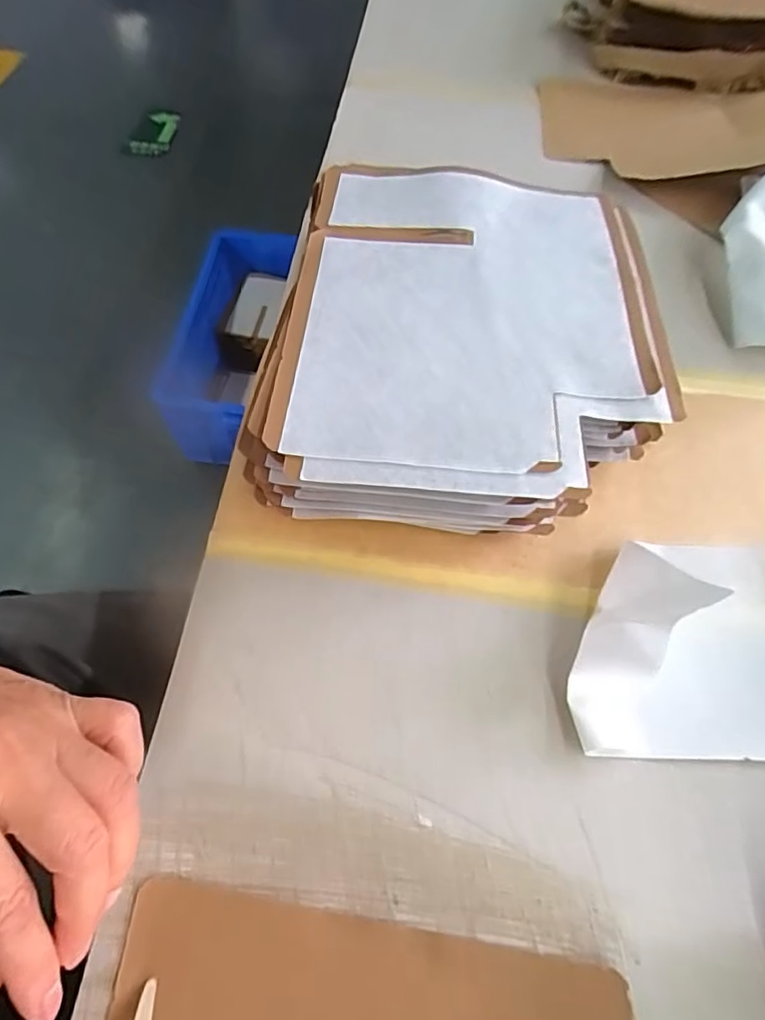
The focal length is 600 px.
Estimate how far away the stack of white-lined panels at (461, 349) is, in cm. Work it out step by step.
Edges: (246, 407), (682, 404)
Real span: about 26.7 cm
Apparent span = sqrt((682 - 246)^2 + (407 - 404)^2) = 436 px
Depth = focal length * real span / apparent span = 600 * 26.7 / 436 = 36.7 cm
